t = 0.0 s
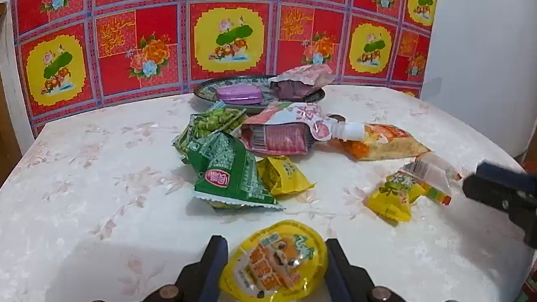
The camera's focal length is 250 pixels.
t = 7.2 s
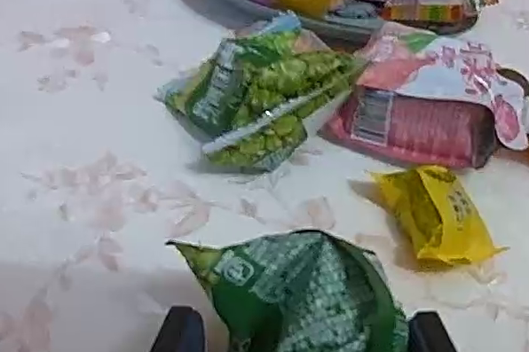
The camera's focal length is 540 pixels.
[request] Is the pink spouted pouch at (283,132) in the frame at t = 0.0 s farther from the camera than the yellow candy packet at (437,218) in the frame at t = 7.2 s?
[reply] yes
